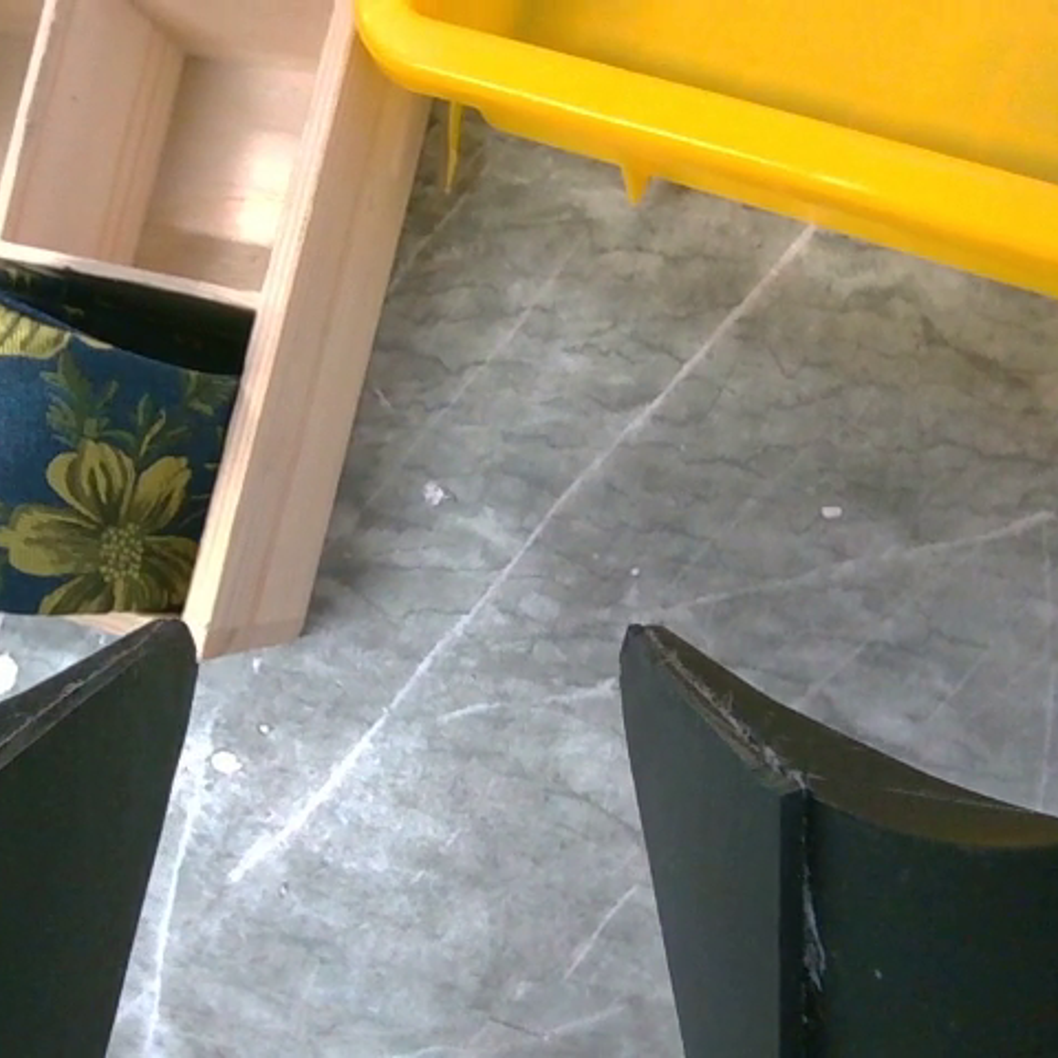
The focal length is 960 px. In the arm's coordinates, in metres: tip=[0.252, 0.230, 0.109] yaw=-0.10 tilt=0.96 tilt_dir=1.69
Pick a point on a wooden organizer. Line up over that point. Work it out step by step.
Wooden organizer: at (155, 142)
Where the gripper would land: (535, 621)
Gap right in the image ≈ -0.107 m
Gap up in the image ≈ 0.135 m
Image right, in the arm's axes = (cos(yaw), sin(yaw)) = (cos(-0.10), sin(-0.10)) = (0.995, -0.100)
Image up, in the arm's axes = (-sin(yaw), cos(yaw)) = (0.100, 0.995)
Move = gap right × image right + gap up × image up = -0.107 × (0.995, -0.100) + 0.135 × (0.100, 0.995) = (-0.093, 0.145) m
Goal = tip + move = (0.252, 0.230) + (-0.093, 0.145) = (0.159, 0.375) m
Length of the move = √((-0.093)² + 0.145²) = 0.172 m
Lined up before moving (within 0.02 m)? 0.172 ≥ 0.02, so no
